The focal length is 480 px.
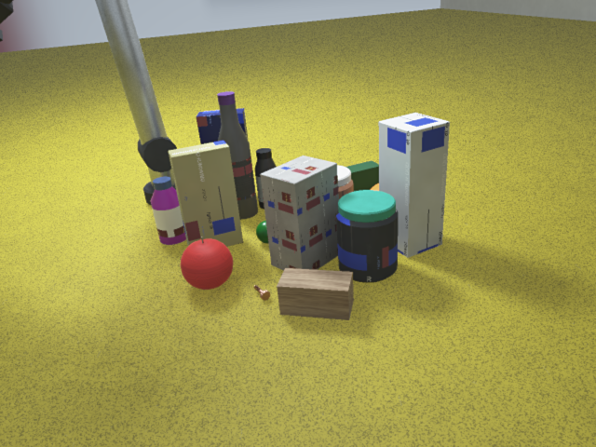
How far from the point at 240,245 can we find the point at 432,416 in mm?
446

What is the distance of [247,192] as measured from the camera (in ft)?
2.962

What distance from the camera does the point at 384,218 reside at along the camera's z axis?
656 millimetres

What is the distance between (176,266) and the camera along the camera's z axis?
785mm

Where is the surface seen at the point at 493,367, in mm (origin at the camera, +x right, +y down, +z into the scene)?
(216, 159, 536)

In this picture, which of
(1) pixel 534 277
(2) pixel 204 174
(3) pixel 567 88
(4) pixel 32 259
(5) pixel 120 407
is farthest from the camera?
(3) pixel 567 88

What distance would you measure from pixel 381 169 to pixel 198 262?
1.011ft

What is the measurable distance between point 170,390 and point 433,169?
0.463 meters

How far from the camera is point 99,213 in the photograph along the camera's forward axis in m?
1.001

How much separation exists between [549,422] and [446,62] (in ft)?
6.706

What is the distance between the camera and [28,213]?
103.1 centimetres

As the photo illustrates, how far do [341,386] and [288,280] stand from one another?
163 mm

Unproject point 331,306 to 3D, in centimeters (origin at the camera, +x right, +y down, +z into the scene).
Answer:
(4.3, 10.8, 62.5)

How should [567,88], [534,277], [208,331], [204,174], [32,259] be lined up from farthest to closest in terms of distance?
[567,88] → [32,259] → [204,174] → [534,277] → [208,331]

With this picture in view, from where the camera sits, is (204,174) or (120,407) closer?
(120,407)

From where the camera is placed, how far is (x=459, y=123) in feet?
4.486

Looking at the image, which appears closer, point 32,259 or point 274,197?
point 274,197

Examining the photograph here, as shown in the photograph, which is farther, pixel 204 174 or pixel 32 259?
pixel 32 259

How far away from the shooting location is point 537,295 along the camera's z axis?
0.643m

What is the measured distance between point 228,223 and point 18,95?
6.848 feet

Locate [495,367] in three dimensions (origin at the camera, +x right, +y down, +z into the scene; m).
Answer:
(0.219, 0.159, 0.536)

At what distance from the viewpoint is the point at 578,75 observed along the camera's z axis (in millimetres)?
1780

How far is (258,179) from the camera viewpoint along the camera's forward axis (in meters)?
0.930
